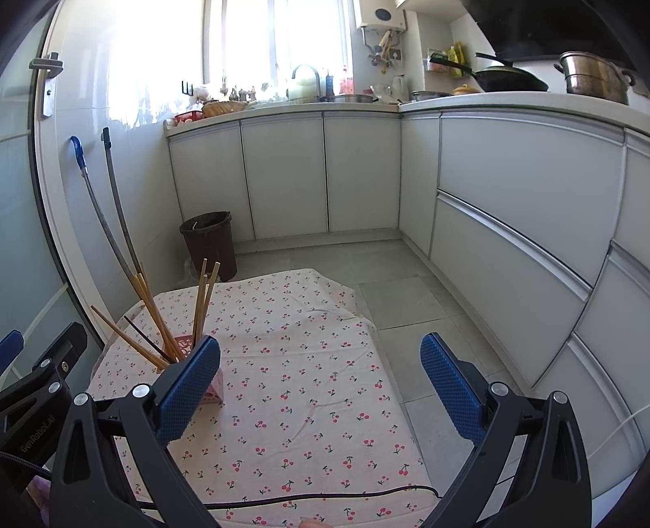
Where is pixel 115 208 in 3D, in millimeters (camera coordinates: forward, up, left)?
(647, 211, 727)

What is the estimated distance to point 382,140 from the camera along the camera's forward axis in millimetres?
1127

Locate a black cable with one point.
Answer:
(308, 496)

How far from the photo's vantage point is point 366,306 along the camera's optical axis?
3.111 ft

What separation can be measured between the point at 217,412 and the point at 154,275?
2.709 feet

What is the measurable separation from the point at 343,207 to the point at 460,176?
26.63 inches

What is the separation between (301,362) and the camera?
421 millimetres

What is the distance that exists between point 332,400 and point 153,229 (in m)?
1.02

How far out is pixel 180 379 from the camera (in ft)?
0.25

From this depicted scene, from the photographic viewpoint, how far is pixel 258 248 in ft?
4.50

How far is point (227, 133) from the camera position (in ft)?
3.39

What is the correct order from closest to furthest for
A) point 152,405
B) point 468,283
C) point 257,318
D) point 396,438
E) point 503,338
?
point 152,405 → point 396,438 → point 257,318 → point 503,338 → point 468,283

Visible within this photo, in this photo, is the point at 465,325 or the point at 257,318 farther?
the point at 465,325

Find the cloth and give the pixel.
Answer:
(309,382)

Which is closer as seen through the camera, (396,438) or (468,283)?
(396,438)

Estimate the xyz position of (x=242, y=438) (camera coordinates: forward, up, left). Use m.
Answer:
(0.290, -0.247, 0.114)

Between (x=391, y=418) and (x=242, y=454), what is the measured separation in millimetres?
220

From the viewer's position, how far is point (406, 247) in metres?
1.36

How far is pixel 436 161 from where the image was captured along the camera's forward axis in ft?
2.81

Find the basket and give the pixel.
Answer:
[215, 388]
